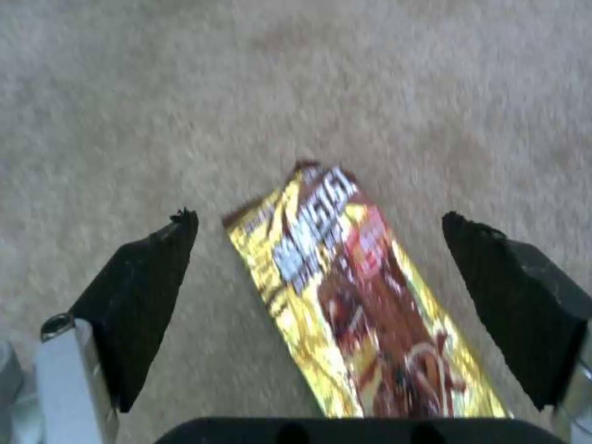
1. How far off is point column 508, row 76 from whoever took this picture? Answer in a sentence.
The camera sees point column 508, row 76 at a depth of 22.2 cm.
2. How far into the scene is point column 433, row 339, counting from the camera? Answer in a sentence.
The picture puts point column 433, row 339 at a depth of 13.6 cm.
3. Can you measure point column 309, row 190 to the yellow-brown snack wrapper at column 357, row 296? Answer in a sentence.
distance from point column 309, row 190 to the yellow-brown snack wrapper at column 357, row 296 is roughly 5.2 cm
